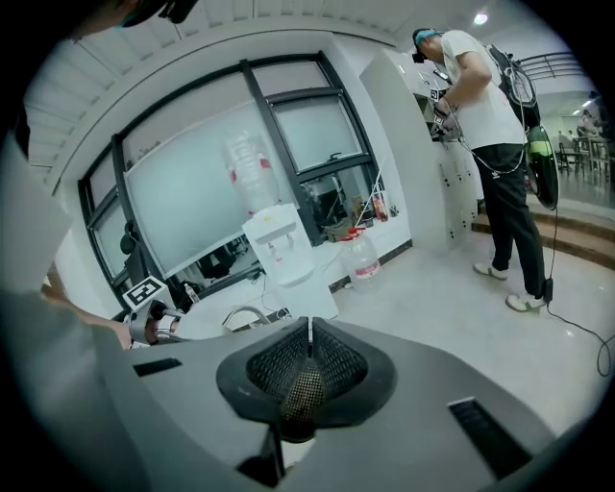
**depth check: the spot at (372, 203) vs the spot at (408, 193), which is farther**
The spot at (372, 203)

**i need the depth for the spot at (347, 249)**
Around 3.5 ft

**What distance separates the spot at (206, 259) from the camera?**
Around 4.3 ft

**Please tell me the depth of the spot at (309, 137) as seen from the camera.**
Around 4.2 ft

